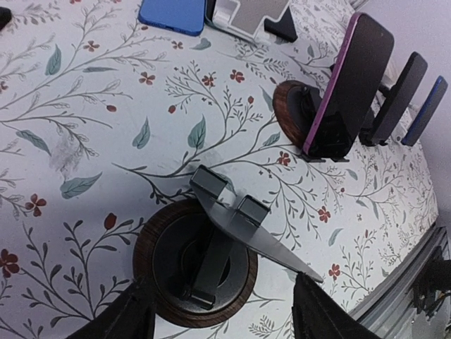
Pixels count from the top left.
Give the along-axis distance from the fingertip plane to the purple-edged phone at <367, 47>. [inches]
about 5.4in

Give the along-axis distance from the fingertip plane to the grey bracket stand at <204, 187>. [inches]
about 3.4in

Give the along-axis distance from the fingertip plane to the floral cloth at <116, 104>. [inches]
about 4.4in

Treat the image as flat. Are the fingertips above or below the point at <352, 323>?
above

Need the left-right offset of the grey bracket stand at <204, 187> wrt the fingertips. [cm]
left by 1.4cm

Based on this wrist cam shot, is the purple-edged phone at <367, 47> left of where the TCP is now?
no

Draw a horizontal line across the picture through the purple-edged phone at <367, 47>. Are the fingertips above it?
no

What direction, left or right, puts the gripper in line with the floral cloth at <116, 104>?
left

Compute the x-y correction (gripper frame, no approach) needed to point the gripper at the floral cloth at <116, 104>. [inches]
left by 3.3in, then up by 2.3in

